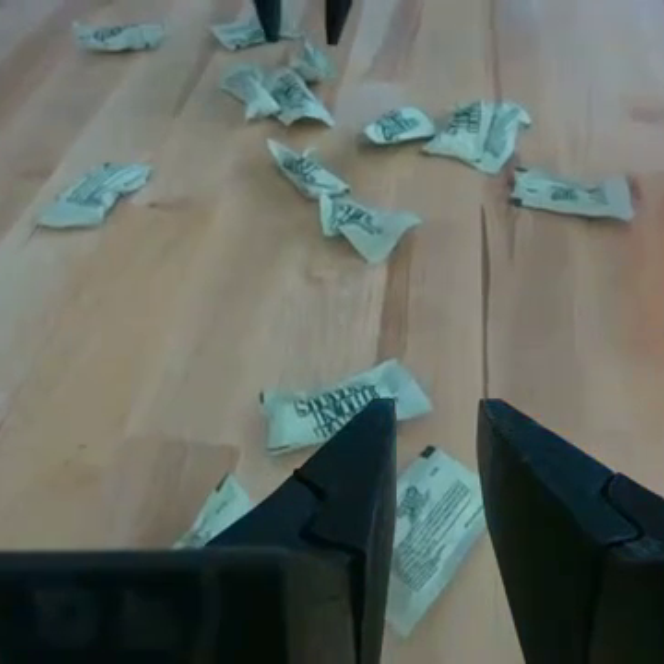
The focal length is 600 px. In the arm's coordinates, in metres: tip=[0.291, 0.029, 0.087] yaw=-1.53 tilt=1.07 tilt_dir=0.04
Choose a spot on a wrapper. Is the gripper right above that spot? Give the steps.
Wrapper: at (434, 526)
Spot straight below the gripper: (424, 601)
Offset right in the picture: about 0.004 m
Offset up in the picture: about 0.023 m
Picture right, in the arm's axes = (cos(yaw), sin(yaw)) = (cos(-1.53), sin(-1.53)) = (0.041, -0.999)
Picture up, in the arm's axes = (-sin(yaw), cos(yaw)) = (0.999, 0.041)
Move = offset right * picture right + offset up * picture up = 0.004 * (0.041, -0.999) + 0.023 * (0.999, 0.041) = (0.023, -0.003) m
Goal = tip + move = (0.291, 0.029) + (0.023, -0.003) = (0.314, 0.026) m
Length of the move = sqrt(0.023^2 + (-0.003)^2) = 0.023 m
Lined up (within 0.02 m)? 0.023 >= 0.02, so no
